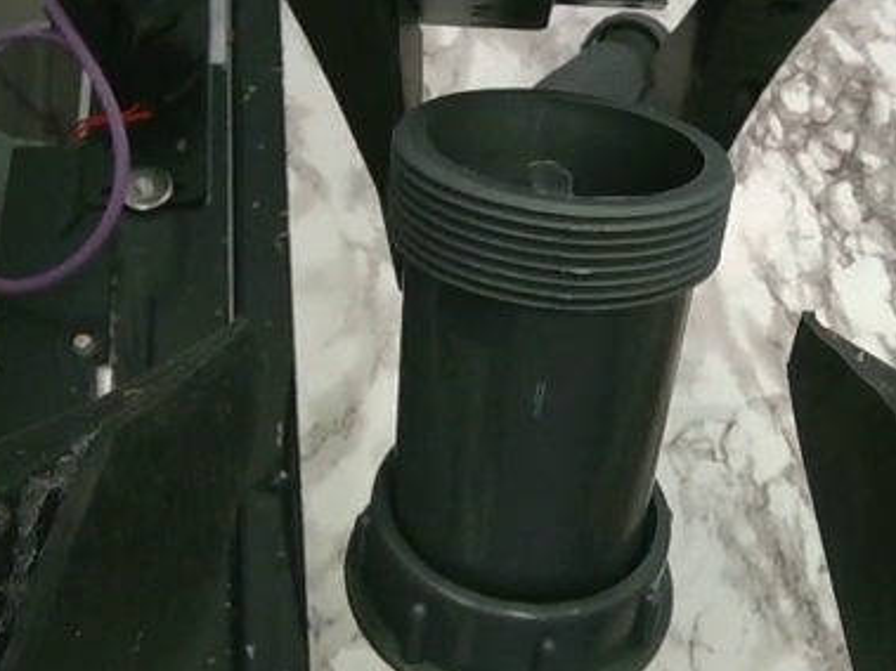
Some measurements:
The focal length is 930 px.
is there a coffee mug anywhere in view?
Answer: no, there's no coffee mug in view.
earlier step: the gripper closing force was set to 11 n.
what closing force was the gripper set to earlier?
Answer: it was set to 11 n.
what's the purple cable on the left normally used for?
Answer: carrying power or signals
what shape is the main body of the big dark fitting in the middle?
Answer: a hollow cylinder
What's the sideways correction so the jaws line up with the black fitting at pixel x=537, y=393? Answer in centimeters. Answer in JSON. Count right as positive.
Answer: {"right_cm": 0.2}
